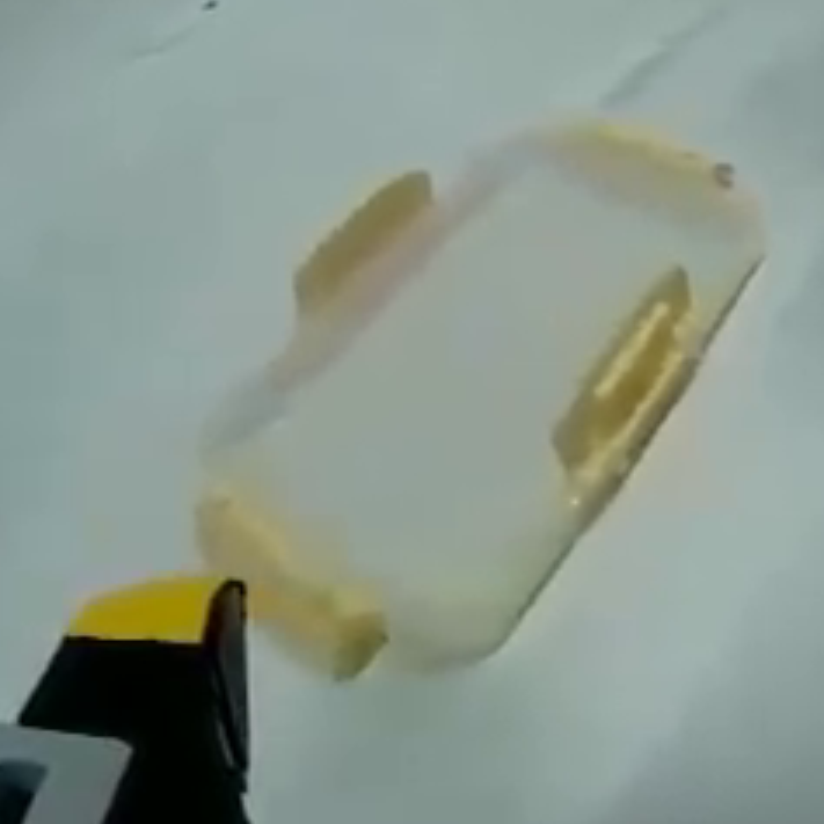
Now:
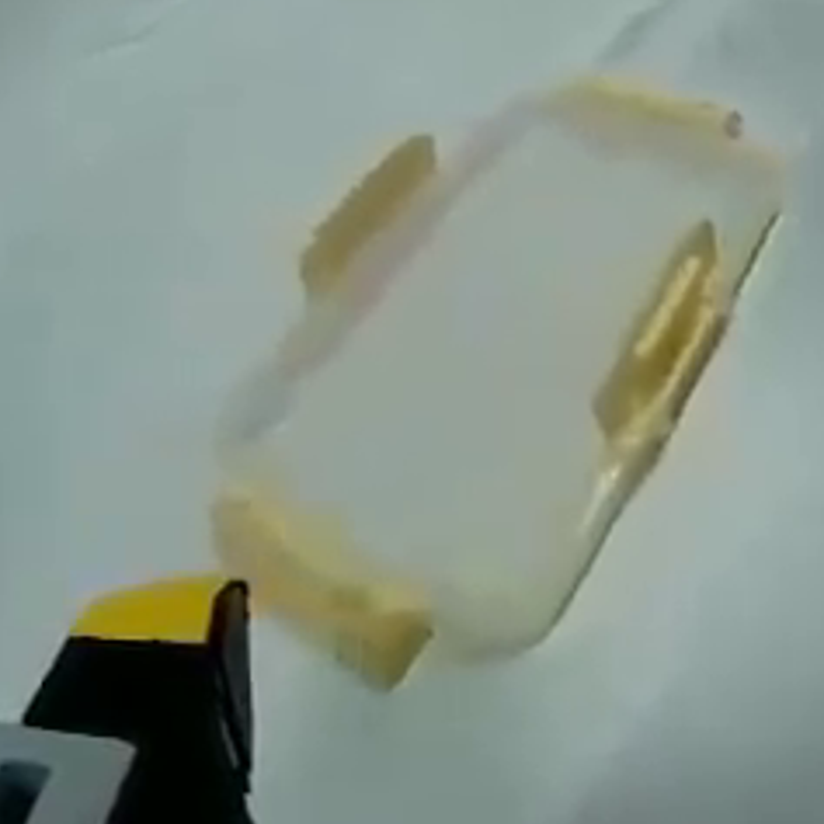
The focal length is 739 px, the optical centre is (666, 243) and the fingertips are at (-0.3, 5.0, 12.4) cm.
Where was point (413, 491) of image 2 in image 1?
[385, 505]
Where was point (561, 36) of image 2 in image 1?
[572, 74]
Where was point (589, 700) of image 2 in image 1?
[551, 711]
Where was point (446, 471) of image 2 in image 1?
[417, 488]
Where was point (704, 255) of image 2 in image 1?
[674, 301]
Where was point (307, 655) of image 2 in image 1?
[265, 649]
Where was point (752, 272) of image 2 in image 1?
[729, 319]
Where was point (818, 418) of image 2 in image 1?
[780, 462]
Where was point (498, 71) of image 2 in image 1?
[505, 107]
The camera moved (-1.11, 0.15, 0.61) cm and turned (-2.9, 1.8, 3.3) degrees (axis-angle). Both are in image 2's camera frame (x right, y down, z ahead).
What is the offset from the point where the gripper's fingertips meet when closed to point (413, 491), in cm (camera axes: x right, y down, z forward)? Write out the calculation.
In image 1: (385, 505)
Lens distortion: too large to triangulate
Depth by eye ~ 16.5 cm
Right of the camera ~ -6.2 cm
Down from the camera ~ 6.0 cm
Offset = (right, down, depth) - fingertips = (-6.2, 6.0, 16.5) - (-0.3, 5.0, 12.4) = (-5.9, 1.0, 4.1) cm
If I closed now, would that point be between the fingertips? no
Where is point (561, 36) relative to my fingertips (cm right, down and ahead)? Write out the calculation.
In image 1: (572, 74)
Lens distortion: small
Without the rotation = (572, 74) rotated by (2.9, -1.8, -3.3) degrees = (536, 40)
Parallax in x = 536 - 561 = -25 px
Pixels from centre = 536 - 666 = -130 px
Depth = (focal length * move right - pixels from centre * move ahead) / parallax = (739 * (-1.11) - (-130) * 0.61) / (-25) = (-820.29 - (-79.3)) / (-25) = -740.99 / (-25) = 29.6 cm
Right of the camera ~ -4.3 cm
Down from the camera ~ -8.6 cm
Offset = (right, down, depth) - fingertips = (-4.3, -8.6, 29.6) - (-0.3, 5.0, 12.4) = (-4.0, -13.6, 17.2) cm
If I closed now, would that point be between the fingertips? no
